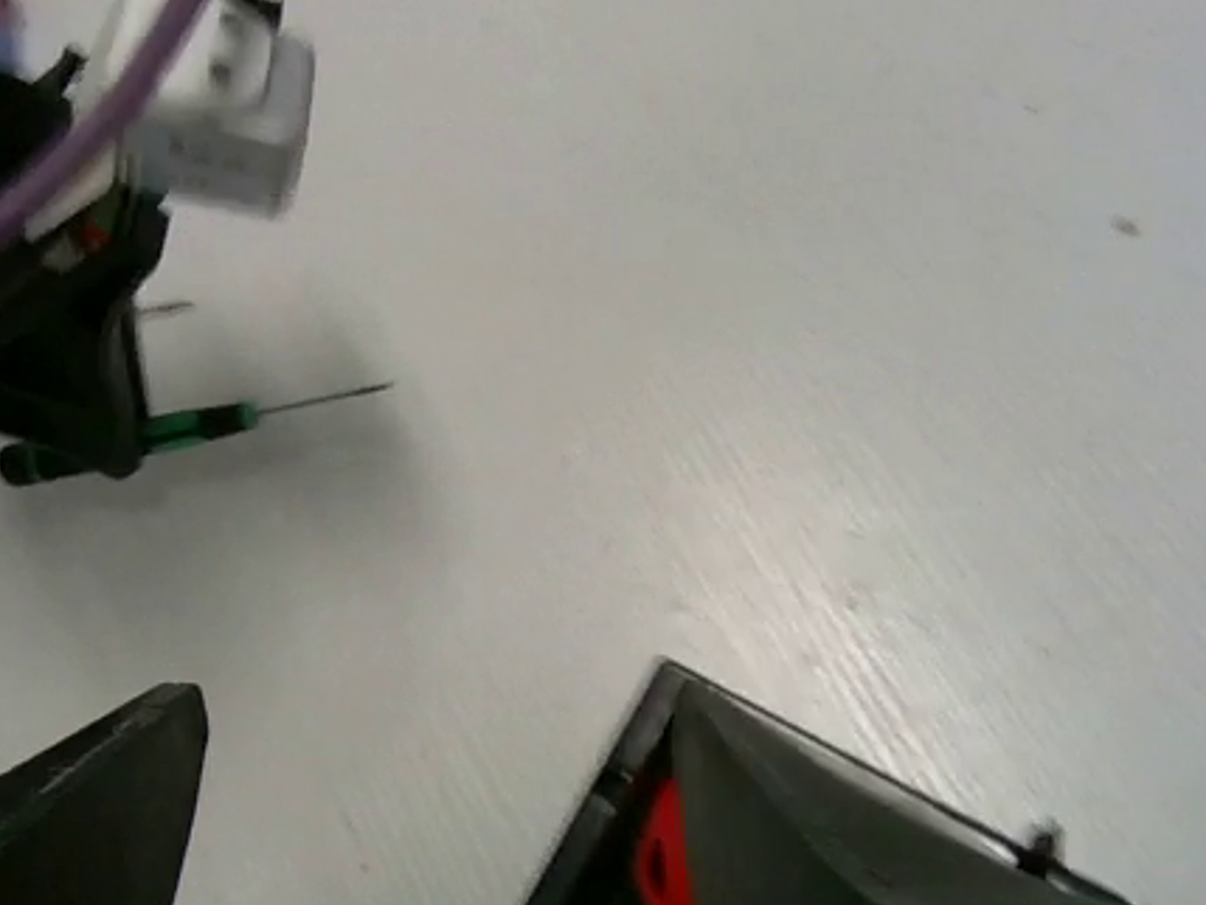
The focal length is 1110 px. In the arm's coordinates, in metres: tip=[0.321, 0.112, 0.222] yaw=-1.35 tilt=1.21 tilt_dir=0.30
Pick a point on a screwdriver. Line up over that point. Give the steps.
Screwdriver: pixel (37, 462)
Going straight down, the gripper lands at: (573, 824)
Gap right in the picture: about -0.193 m
Gap up in the picture: about 0.135 m
Picture right, in the arm's axes = (cos(yaw), sin(yaw)) = (cos(-1.35), sin(-1.35)) = (0.219, -0.976)
Picture up, in the arm's axes = (-sin(yaw), cos(yaw)) = (0.976, 0.219)
Move = gap right * picture right + gap up * picture up = -0.193 * (0.219, -0.976) + 0.135 * (0.976, 0.219) = (0.089, 0.218) m
Target = tip + move = (0.321, 0.112) + (0.089, 0.218) = (0.410, 0.330) m
Distance to move = sqrt(0.089^2 + 0.218^2) = 0.235 m
Already lined up (within 0.02 m)? 0.235 >= 0.02, so no
